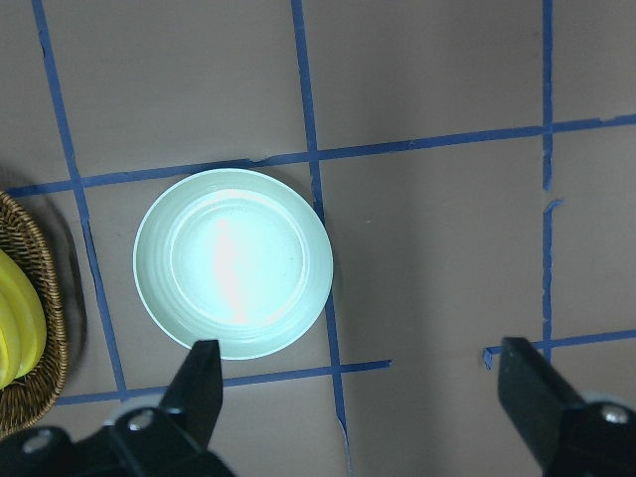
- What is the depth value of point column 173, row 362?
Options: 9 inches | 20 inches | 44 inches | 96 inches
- 20 inches
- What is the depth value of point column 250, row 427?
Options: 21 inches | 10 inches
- 21 inches
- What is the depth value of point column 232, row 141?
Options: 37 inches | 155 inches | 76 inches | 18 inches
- 18 inches
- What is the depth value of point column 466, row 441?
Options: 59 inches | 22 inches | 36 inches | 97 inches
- 22 inches
